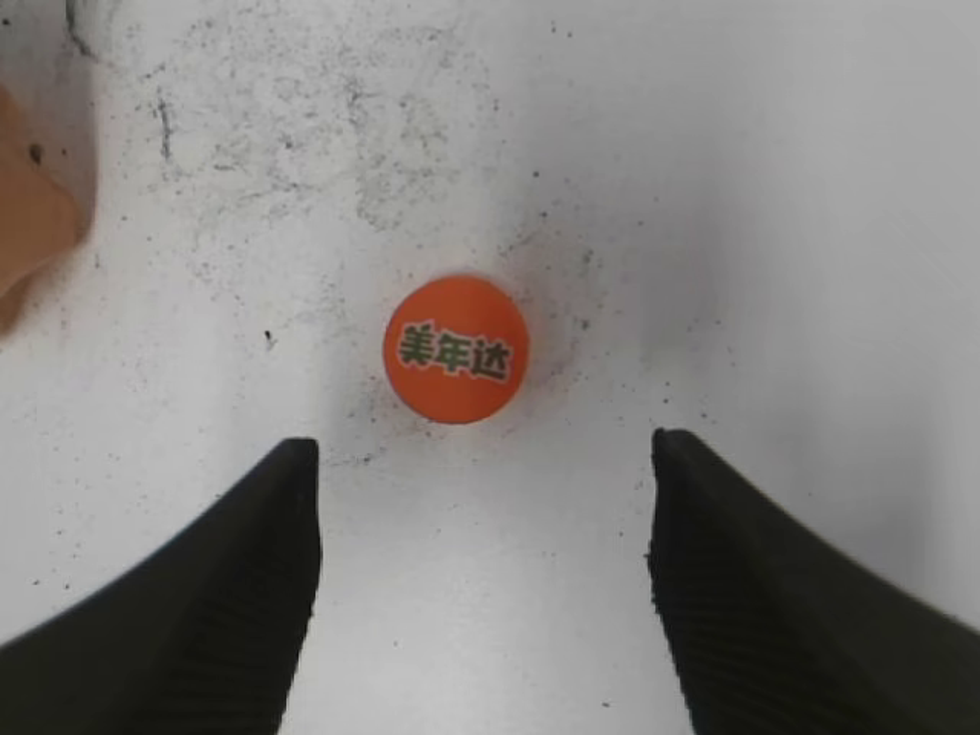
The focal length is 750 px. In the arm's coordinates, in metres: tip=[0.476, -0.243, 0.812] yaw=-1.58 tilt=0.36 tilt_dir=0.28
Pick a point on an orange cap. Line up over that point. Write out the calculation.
Orange cap: at (455, 348)
Spot straight below the gripper: (501, 447)
Error right in the image ≈ -0.008 m
Error up in the image ≈ 0.022 m
Image right, in the arm's axes = (cos(yaw), sin(yaw)) = (cos(-1.58), sin(-1.58)) = (-0.009, -1.000)
Image up, in the arm's axes = (-sin(yaw), cos(yaw)) = (1.000, -0.009)
Move = error right · image right + error up · image up = -0.008 · (-0.009, -1.000) + 0.022 · (1.000, -0.009) = (0.022, 0.008) m
New position = tip + move = (0.476, -0.243) + (0.022, 0.008) = (0.498, -0.235) m
Length of the move = √(0.022² + 0.008²) = 0.023 m
Lined up before moving (within 0.02 m)? 0.023 ≥ 0.02, so no
